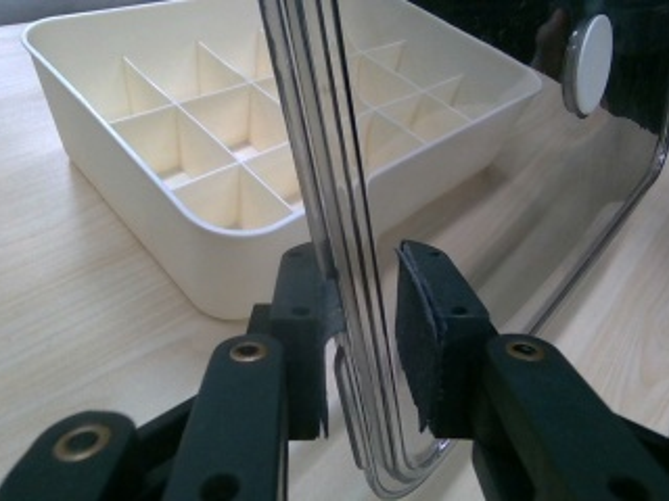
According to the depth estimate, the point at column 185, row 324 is 23 centimeters from the camera.
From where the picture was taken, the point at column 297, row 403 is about 8 centimeters away.
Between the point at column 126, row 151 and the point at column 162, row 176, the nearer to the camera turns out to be the point at column 126, row 151.
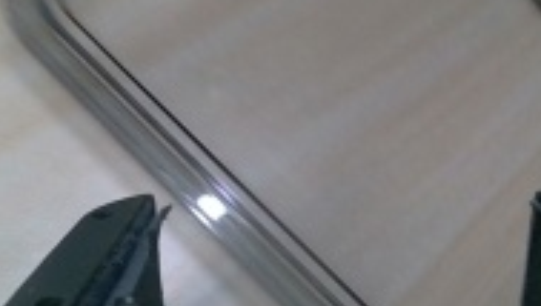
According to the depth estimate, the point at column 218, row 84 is 16 centimeters from the camera.
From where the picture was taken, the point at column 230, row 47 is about 17 centimeters away.
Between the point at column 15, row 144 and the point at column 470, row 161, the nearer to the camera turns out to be the point at column 15, row 144.
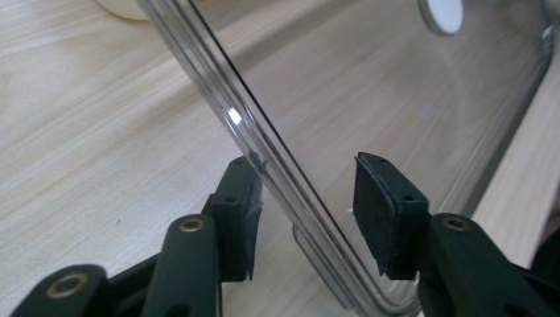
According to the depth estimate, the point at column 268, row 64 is 18 centimeters from the camera.
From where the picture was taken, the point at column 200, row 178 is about 14 centimeters away.
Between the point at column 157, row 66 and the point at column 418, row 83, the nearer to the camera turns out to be the point at column 157, row 66.
